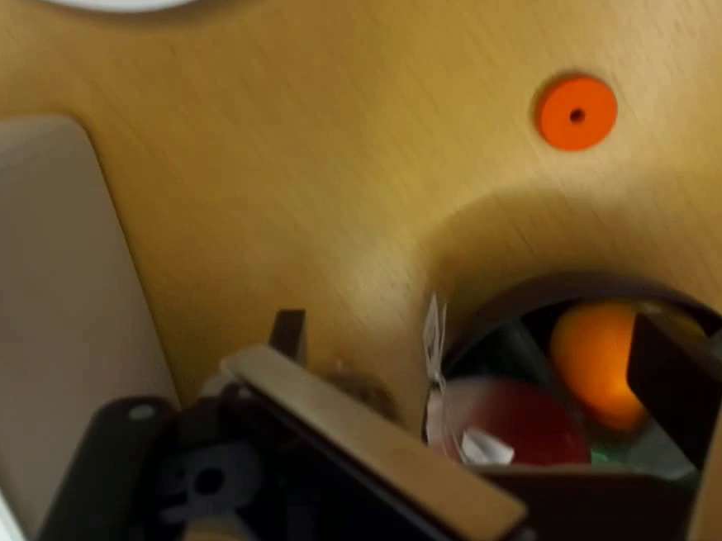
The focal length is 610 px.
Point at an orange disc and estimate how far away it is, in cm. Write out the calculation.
Location: (579, 104)
Edges: (537, 113), (616, 113)
Size in pixels = 616 - 537 = 79 px
Real size: about 3.7 cm
Distance from the camera = focal length * real size / size in pixels = 610 * 3.7 / 79 = 28.6 cm
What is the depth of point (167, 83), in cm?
29.9
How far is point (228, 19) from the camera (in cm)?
28.4
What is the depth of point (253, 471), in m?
0.113
